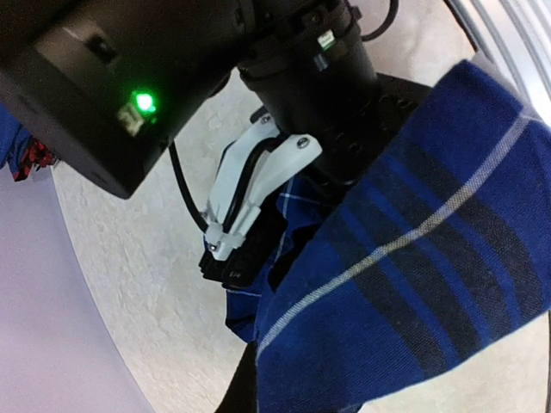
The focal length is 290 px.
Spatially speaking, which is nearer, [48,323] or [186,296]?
[186,296]

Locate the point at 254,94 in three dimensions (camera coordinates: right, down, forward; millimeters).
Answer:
(-19, -109, 284)

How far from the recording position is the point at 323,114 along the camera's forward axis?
11.6cm

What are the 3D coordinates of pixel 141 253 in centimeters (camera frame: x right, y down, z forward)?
(-19.4, 7.6, 39.7)

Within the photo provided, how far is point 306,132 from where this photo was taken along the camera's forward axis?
0.12 m

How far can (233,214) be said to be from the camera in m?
0.13

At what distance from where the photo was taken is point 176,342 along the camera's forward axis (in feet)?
1.32

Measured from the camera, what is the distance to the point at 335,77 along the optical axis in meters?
0.10

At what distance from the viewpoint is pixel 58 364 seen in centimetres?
39.5

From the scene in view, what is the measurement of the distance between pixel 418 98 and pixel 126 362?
0.65 m

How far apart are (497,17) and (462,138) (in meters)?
0.23

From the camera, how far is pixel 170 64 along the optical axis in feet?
0.18

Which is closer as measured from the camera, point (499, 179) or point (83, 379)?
point (499, 179)

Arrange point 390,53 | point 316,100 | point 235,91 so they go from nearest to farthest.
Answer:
point 316,100 → point 390,53 → point 235,91

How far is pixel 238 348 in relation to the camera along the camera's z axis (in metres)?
0.35

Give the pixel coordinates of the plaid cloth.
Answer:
(413, 285)

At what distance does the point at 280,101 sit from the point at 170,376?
1.663ft

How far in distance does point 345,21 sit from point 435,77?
0.17 m
